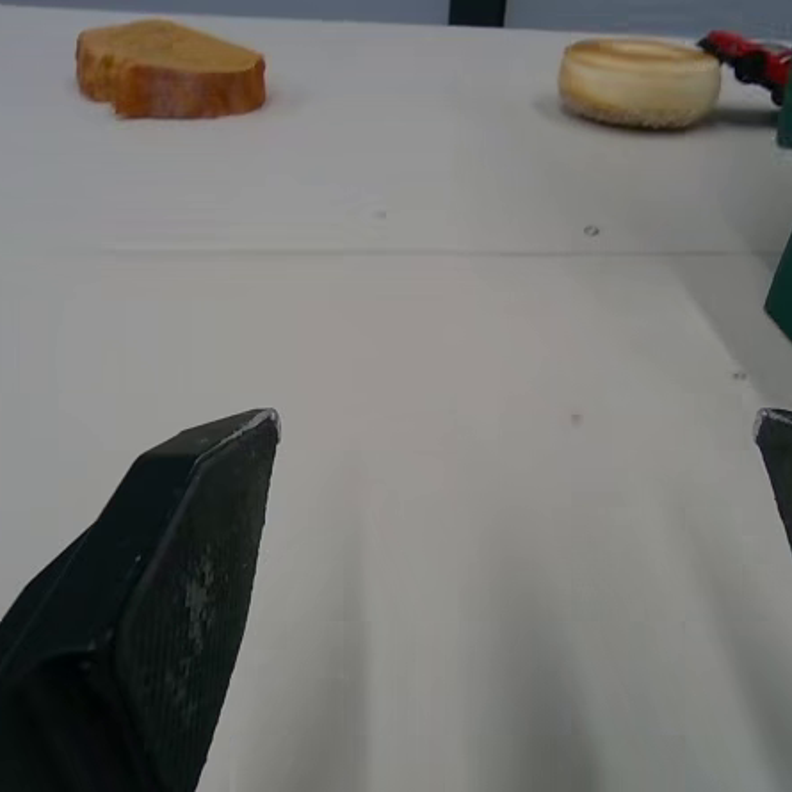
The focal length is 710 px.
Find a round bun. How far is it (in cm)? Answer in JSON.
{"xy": [618, 80], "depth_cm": 37.8}
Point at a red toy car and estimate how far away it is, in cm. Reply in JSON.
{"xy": [760, 63], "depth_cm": 39.4}
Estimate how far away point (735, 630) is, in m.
0.144
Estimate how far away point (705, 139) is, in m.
0.394
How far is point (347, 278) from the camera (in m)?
0.248
